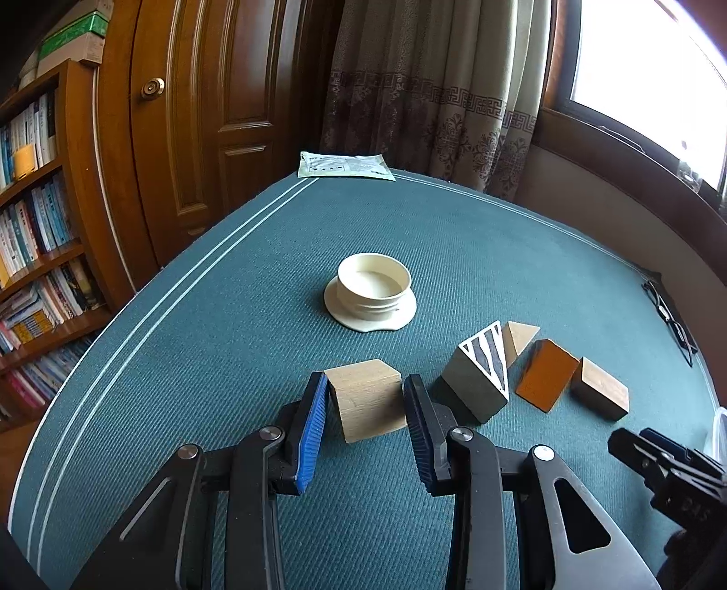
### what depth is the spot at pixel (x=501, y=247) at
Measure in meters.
It's about 0.287 meters away.

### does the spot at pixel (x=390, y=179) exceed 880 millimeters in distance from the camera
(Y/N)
N.

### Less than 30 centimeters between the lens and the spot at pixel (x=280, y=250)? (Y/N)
Y.

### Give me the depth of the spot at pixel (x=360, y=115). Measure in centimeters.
The spot at pixel (x=360, y=115) sits about 65.3 centimeters away.

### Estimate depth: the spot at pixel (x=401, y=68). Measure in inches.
Looks like 20.0 inches.

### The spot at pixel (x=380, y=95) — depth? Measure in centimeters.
60.0 centimeters, roughly.

